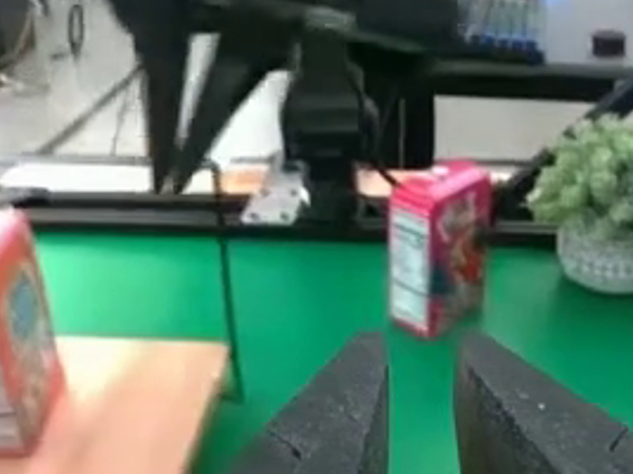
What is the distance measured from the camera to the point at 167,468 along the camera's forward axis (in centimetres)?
43.4

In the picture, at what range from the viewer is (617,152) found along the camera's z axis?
1.961ft

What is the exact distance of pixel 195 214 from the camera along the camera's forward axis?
792 mm

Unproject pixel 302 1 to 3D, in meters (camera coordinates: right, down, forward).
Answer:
(-0.005, -0.090, 0.291)

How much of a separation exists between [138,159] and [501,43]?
52.8 centimetres

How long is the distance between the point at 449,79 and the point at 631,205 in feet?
1.796

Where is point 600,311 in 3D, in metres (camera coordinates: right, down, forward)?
(0.237, 0.062, 0.628)

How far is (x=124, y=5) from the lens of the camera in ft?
0.914

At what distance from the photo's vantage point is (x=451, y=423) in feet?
1.709

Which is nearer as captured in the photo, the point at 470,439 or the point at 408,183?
the point at 470,439

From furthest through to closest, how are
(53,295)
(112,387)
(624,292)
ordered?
(53,295) > (624,292) > (112,387)

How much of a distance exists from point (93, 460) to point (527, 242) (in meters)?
0.448

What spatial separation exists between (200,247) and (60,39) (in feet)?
15.308

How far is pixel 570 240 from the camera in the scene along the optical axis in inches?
25.12

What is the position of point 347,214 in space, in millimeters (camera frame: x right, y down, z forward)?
(31, -22, 749)

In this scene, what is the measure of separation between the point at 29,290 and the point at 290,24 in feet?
0.817

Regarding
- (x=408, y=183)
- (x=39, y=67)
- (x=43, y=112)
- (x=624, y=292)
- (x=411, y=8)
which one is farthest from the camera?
(x=39, y=67)

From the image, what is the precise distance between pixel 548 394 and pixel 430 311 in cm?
51.1

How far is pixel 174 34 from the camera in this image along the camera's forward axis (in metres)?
0.283

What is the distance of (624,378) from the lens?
21.75 inches

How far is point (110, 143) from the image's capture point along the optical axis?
11.305ft

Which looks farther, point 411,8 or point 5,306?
point 5,306

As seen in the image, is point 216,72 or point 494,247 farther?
point 494,247
